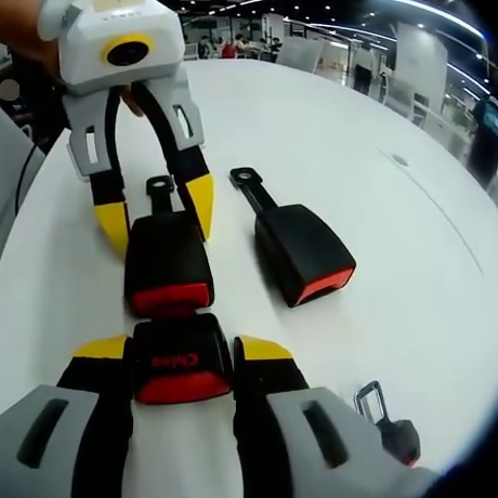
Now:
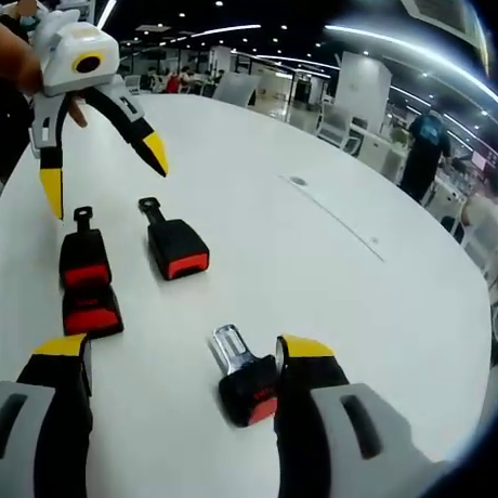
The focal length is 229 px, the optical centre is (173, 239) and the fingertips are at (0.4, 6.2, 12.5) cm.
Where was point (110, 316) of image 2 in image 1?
[220, 384]
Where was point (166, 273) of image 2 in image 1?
[292, 295]
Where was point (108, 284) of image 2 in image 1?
[209, 308]
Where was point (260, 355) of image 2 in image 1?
[395, 421]
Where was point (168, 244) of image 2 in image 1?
[295, 248]
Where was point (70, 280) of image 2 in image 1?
[146, 305]
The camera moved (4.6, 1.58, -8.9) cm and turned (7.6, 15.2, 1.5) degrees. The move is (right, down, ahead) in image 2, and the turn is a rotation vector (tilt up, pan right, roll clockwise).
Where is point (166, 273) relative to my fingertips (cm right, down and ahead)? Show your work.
Match in image 1: (292, 295)
Lens distortion: too large to triangulate
Depth by eye ~ 21.9 cm
Right of the camera = (x - centre x) * depth / focal length = (166 - 173) * 21.9 / 229 = -0.7 cm
Down from the camera = (y - centre y) * depth / focal length = (273 - 239) * 21.9 / 229 = 3.3 cm
Offset = (right, down, depth) - fingertips = (-0.7, 3.3, 21.9) - (0.4, 6.2, 12.5) = (-1.1, -2.9, 9.4) cm
Would the fingertips close on that exact spot? no
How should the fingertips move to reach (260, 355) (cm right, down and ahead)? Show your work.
Match in image 1: (395, 421)
Lens distortion: too large to triangulate
Depth by eye ~ 16.5 cm
Right of the camera ~ 7.3 cm
Down from the camera ~ 9.8 cm
Offset = (right, down, depth) - fingertips = (7.3, 9.8, 16.5) - (0.4, 6.2, 12.5) = (6.9, 3.6, 4.0) cm
Would the fingertips close on that exact spot? no
